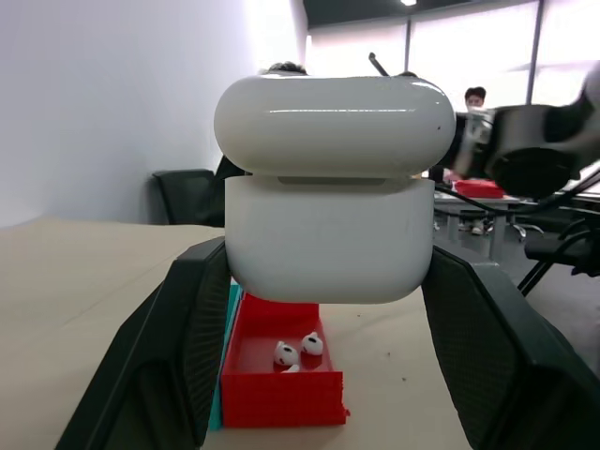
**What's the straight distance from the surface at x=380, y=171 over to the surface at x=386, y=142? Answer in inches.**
They're about 0.3 inches apart.

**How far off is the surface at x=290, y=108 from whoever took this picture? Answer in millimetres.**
It's roughly 74 millimetres from the lens.

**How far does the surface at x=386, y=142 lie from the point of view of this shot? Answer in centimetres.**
7.4 centimetres.

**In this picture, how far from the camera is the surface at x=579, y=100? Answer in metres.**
The depth is 0.308 metres.

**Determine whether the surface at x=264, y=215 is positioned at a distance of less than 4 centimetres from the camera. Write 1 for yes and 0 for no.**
0

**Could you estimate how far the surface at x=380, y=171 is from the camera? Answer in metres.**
Its depth is about 0.079 metres.

